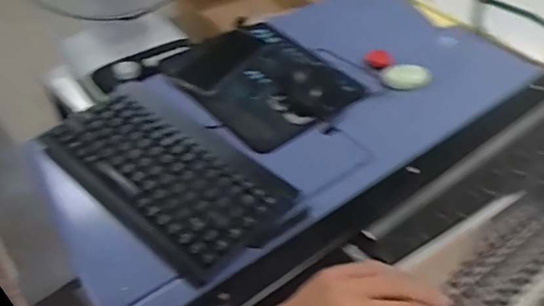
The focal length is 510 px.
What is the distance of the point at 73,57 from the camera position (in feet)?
3.91

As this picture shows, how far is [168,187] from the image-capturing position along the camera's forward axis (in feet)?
1.82

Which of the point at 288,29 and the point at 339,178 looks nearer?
the point at 339,178

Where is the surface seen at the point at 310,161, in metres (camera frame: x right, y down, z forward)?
(0.046, 0.010, 0.621)

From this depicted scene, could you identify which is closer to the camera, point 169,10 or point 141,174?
point 141,174

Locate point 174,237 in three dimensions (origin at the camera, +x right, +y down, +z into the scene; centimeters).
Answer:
(-9.8, 8.4, 51.4)

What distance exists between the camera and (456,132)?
26.51 inches

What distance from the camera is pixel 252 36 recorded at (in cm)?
81.1

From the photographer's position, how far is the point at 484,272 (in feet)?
1.51

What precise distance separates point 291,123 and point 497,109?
0.29 metres

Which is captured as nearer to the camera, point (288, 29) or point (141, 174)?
point (141, 174)

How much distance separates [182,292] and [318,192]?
189 millimetres

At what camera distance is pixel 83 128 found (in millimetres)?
623

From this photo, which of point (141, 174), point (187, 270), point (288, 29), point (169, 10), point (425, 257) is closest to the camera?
point (425, 257)

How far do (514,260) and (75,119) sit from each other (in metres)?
0.51

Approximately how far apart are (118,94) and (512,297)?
50.6cm

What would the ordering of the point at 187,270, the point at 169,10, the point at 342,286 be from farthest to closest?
the point at 169,10
the point at 187,270
the point at 342,286

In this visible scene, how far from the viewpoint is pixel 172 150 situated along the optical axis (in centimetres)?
59.2

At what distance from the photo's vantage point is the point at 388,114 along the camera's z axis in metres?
0.69

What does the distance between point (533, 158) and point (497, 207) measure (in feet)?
0.42

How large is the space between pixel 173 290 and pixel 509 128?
476 mm

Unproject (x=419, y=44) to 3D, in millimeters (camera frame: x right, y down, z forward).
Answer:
(233, -171, 810)

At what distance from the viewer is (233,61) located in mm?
766
